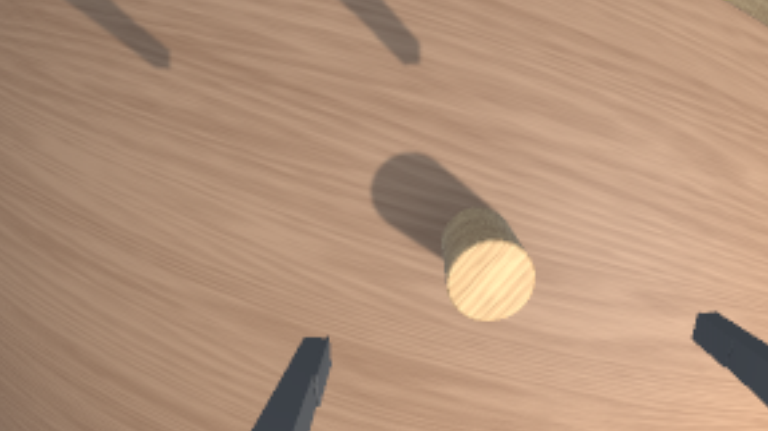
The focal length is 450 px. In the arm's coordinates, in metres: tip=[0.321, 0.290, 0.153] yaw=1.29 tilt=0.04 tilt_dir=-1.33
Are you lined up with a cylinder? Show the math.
Cylinder: pixel (485, 266)
Going straight down, the gripper lands at: (489, 246)
Gap right in the image ~ -0.001 m
Gap up in the image ~ -0.010 m
Image right, in the arm's axes = (cos(yaw), sin(yaw)) = (cos(1.29), sin(1.29)) = (0.277, 0.961)
Image up, in the arm's axes = (-sin(yaw), cos(yaw)) = (-0.961, 0.277)
Move = gap right * image right + gap up * image up = -0.001 * (0.277, 0.961) + (-0.010) * (-0.961, 0.277) = (0.009, -0.004) m
Goal = tip + move = (0.321, 0.290) + (0.009, -0.004) = (0.330, 0.286) m
Distance to move = sqrt(0.009**2 + (-0.004)**2) = 0.010 m
Lined up (within 0.02 m)? 0.010 < 0.02, so yes
